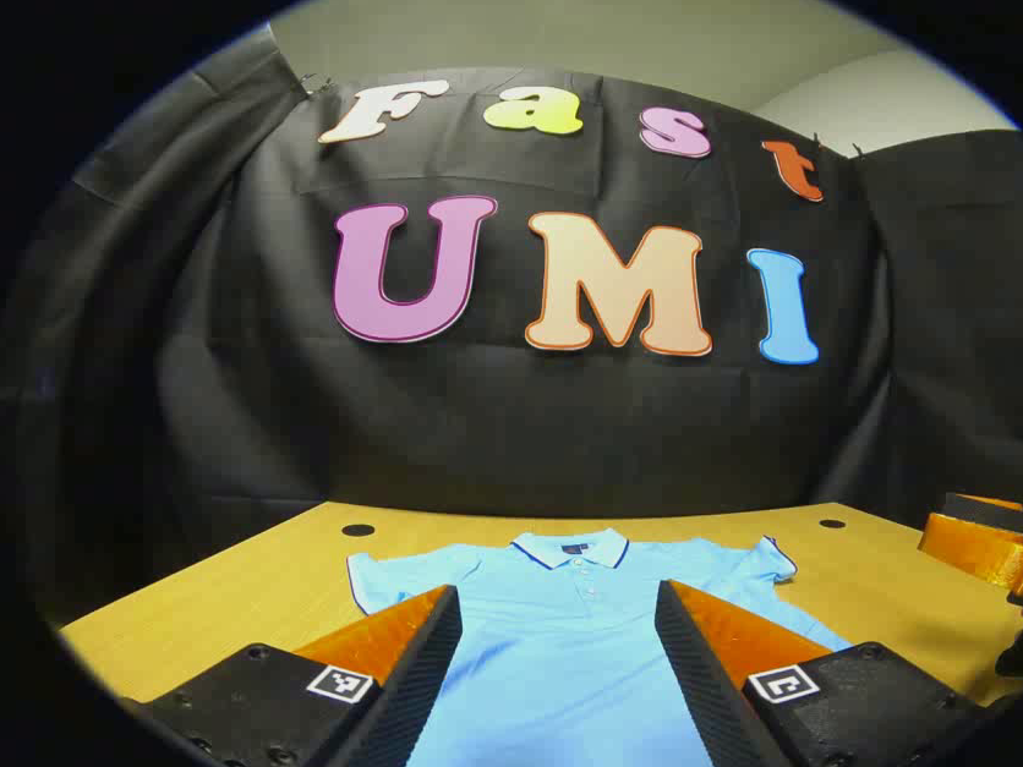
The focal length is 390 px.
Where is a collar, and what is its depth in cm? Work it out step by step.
Location: (605, 548)
Edge pixels: (519, 550), (627, 548)
Size in the image = √((627 - 519)² + (550 - 548)²) = 108 px
True size ≈ 14.2 cm
Depth = focal length · true size / size in the image = 390 · 14.2 / 108 = 51.3 cm
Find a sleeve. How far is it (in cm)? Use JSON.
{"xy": [387, 582], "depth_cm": 35.7}
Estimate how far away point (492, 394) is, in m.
0.650
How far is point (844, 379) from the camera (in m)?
0.682
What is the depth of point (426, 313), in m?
0.628
